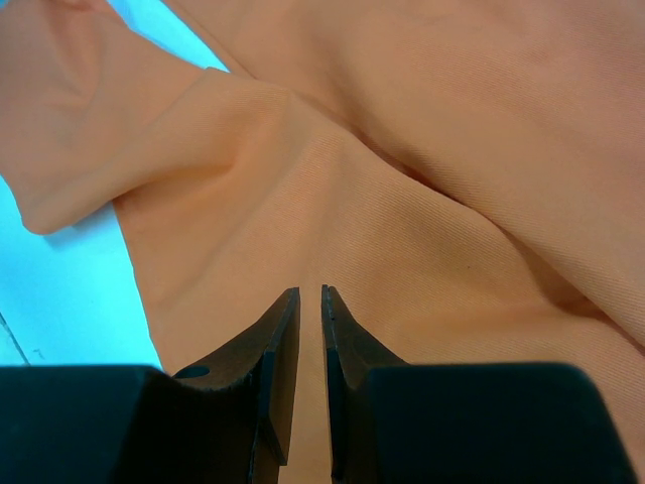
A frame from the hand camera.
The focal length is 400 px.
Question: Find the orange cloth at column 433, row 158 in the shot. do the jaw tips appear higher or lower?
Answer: Lower.

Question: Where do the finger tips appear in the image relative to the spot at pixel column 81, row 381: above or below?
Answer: Above.

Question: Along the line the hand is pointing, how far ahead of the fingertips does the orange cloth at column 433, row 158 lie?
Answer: 10.3 cm.

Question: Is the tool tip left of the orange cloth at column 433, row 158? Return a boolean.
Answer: True

